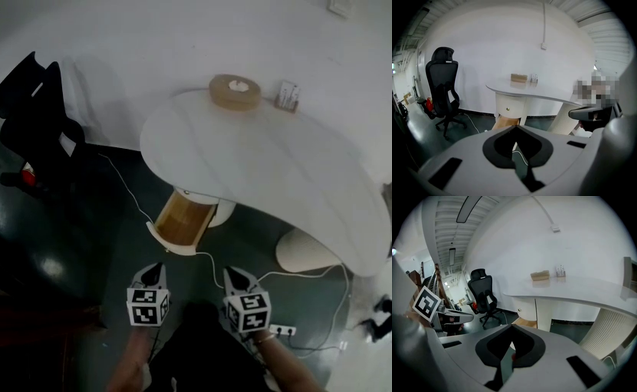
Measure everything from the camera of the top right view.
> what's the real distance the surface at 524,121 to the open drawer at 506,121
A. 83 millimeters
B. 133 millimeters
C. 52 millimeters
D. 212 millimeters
D
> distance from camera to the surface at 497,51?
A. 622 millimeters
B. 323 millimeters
A
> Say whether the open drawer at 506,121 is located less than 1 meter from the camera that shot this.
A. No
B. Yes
B
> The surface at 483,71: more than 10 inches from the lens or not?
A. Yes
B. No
A
